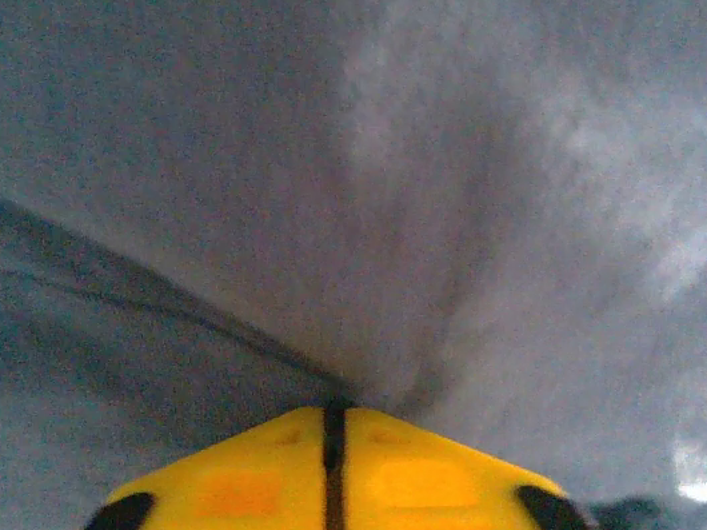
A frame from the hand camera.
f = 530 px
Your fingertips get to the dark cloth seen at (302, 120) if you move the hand 0.5 centimetres to the left, 5.5 centimetres up and 0.6 centimetres forward.
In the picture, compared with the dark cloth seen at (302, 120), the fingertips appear lower.
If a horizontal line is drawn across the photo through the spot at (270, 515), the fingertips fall above it.
